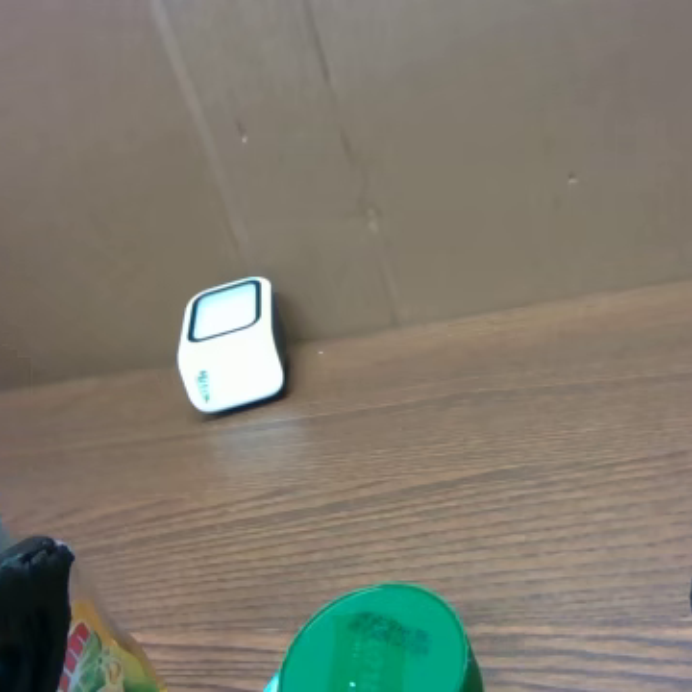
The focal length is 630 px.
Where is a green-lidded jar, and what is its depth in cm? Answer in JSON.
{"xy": [383, 642], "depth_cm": 20.9}
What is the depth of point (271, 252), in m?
0.655
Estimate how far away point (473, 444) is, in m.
0.438
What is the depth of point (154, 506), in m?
0.472
